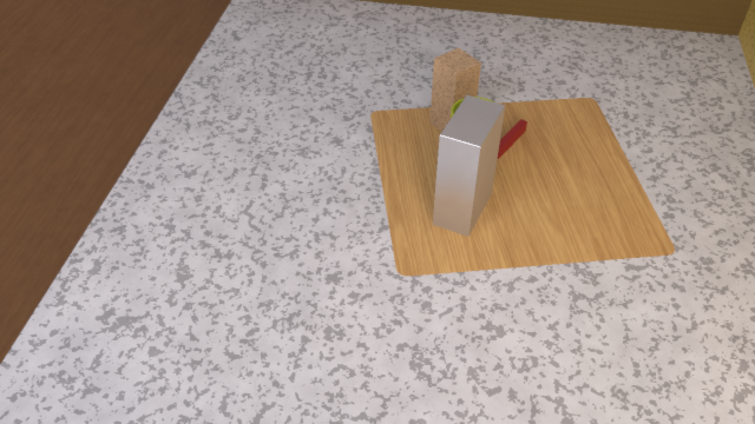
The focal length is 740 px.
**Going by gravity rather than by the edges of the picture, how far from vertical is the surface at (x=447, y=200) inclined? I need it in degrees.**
About 0°

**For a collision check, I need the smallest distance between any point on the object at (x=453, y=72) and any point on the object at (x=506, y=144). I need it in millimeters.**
About 71 mm

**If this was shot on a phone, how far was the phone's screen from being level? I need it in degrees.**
About 45°

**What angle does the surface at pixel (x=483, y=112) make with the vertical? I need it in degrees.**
About 90°

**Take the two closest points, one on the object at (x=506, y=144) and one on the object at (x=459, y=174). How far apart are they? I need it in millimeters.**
About 94 mm

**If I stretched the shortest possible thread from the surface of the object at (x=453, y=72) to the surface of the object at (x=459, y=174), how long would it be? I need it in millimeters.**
About 123 mm

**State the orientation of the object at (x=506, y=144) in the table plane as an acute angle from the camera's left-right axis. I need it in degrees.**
About 53°

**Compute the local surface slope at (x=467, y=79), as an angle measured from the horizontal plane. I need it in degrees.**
About 90°

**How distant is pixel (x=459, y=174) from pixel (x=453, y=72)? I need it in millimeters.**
About 245 mm

